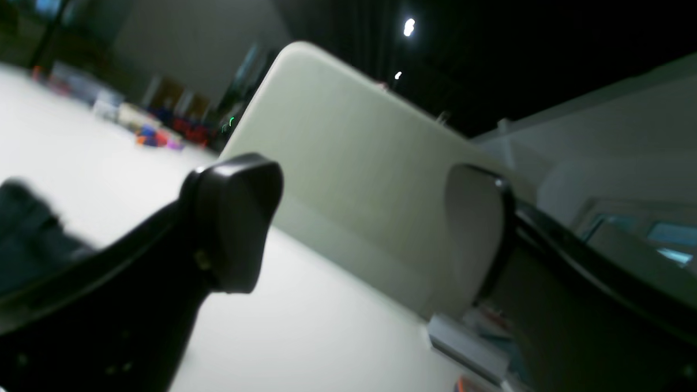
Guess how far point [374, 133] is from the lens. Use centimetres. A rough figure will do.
75 centimetres
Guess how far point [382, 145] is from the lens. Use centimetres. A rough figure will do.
75 centimetres
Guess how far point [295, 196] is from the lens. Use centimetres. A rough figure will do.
75 centimetres
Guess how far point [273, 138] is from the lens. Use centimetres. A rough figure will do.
74 centimetres
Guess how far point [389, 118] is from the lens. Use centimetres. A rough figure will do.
75 centimetres
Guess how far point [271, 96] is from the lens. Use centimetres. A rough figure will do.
73 centimetres
